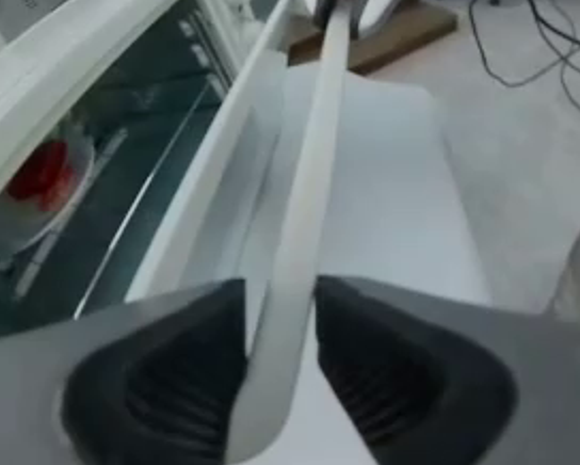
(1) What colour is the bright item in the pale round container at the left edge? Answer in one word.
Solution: Red
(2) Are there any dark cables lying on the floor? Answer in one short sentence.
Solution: Yes, there are dark cables on the floor at the top right.
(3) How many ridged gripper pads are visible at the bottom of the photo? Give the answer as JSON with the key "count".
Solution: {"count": 2}
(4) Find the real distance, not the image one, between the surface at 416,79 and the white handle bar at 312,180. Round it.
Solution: 156 centimeters
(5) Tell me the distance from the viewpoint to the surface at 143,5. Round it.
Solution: 16 centimeters
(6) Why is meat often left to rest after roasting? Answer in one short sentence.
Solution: Resting helps the meat hold on to its juices when it is cut.
